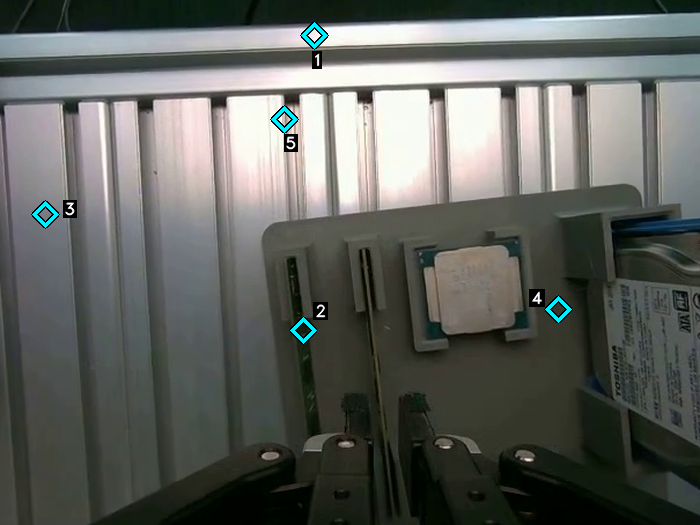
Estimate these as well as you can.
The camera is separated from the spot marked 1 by 9.7 in.
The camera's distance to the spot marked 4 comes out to 9.6 in.
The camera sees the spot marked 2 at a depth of 9.2 in.
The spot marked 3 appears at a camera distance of 9.7 in.
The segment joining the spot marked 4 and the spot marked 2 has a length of 5.4 in.
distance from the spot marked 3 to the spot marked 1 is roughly 6.9 in
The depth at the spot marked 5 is 9.8 in.
